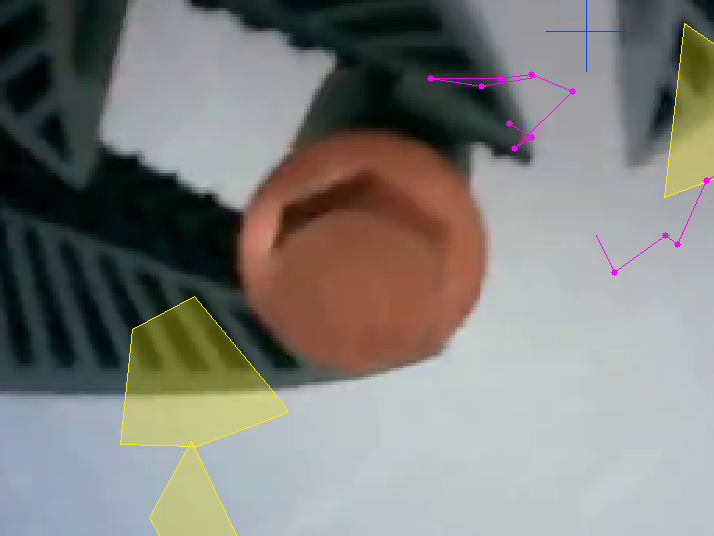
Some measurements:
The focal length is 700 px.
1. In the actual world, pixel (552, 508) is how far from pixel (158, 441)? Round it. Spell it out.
fourteen centimetres
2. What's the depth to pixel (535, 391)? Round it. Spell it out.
twenty-four centimetres
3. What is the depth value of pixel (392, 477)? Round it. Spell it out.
twenty-three centimetres
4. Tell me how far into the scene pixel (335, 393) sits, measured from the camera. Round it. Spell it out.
twenty-five centimetres
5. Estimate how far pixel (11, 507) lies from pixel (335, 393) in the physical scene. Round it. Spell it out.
twelve centimetres
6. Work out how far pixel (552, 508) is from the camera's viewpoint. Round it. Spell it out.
twenty-three centimetres
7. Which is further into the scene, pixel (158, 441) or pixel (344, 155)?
pixel (158, 441)
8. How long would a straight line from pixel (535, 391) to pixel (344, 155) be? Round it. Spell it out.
nineteen centimetres
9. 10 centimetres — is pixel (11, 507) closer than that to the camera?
no
